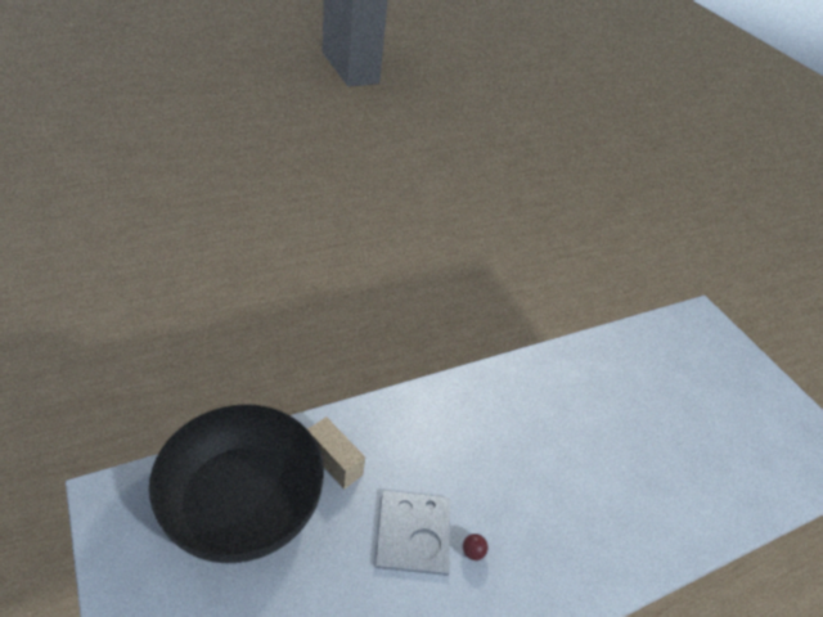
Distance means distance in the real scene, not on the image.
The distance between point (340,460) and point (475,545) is 24 cm.
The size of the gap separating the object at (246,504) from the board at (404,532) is 10 cm.
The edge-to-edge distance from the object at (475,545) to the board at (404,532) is 2 cm.
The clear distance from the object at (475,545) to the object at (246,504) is 23 cm.
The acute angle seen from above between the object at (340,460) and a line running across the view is 46 deg.
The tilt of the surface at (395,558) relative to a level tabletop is 0 deg.
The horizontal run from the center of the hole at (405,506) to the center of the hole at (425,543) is 7 cm.
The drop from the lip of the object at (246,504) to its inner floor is 7 cm.
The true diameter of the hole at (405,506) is 2 cm.
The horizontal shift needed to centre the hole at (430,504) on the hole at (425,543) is 7 cm.
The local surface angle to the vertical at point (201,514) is 90 deg.
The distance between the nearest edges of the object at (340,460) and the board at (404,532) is 4 cm.
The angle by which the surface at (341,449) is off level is 0 deg.
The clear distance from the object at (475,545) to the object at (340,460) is 19 cm.
